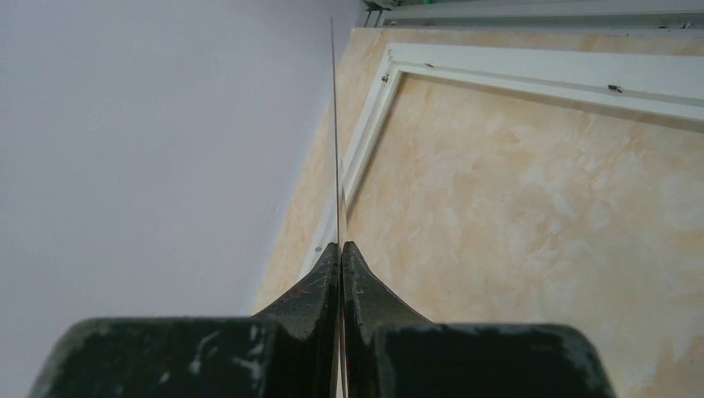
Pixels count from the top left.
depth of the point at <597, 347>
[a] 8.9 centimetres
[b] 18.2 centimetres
b

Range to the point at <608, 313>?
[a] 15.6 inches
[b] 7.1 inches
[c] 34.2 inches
b

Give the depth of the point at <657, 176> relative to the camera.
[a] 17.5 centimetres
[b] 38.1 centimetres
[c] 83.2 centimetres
a

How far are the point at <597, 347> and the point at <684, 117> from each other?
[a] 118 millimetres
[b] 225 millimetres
a

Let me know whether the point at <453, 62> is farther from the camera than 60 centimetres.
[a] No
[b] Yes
a

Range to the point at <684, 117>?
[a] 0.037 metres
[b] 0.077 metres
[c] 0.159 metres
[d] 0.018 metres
c

